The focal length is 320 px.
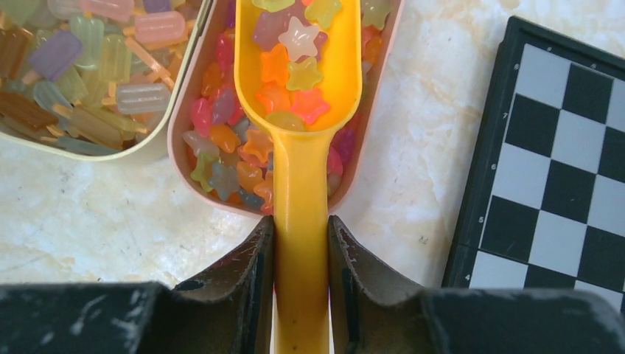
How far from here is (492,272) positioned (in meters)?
0.200

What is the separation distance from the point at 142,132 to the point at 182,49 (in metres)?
0.052

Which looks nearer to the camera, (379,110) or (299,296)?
(299,296)

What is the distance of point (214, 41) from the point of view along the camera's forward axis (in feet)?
0.573

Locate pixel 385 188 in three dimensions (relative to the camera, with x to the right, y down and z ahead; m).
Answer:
(0.050, 0.006, 0.217)

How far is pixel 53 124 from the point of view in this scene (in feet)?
0.543

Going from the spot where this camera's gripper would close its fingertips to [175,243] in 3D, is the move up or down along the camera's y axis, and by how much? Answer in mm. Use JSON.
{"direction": "down", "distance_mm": 20}

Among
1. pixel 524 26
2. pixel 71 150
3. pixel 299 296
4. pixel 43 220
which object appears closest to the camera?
pixel 299 296

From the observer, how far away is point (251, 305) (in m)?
0.068

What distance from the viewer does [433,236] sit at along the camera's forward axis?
8.60 inches

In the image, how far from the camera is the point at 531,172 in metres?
0.208

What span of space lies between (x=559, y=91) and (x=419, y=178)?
0.368 feet

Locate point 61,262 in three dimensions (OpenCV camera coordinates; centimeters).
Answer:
(-15.0, 5.0, 18.8)

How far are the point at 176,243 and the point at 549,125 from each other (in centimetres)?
25.6

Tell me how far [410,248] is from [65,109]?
8.61 inches

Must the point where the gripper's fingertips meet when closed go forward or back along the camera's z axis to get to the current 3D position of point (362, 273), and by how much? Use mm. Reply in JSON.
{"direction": "back", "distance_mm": 64}

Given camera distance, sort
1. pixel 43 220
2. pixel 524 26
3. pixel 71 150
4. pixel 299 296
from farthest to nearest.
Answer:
1. pixel 524 26
2. pixel 43 220
3. pixel 71 150
4. pixel 299 296

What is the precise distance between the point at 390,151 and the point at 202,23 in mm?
138

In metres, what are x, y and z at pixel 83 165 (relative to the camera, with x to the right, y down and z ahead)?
(-0.141, -0.008, 0.194)

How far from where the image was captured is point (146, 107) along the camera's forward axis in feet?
0.581

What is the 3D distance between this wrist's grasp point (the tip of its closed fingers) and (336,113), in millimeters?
54

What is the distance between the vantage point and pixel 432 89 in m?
0.226

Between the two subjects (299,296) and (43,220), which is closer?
(299,296)

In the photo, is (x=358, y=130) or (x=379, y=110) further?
(x=379, y=110)

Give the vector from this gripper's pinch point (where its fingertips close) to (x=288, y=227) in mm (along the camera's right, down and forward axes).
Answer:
(-6, -1, -22)

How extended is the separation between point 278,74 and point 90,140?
0.109 meters

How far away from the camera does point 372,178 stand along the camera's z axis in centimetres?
21.6
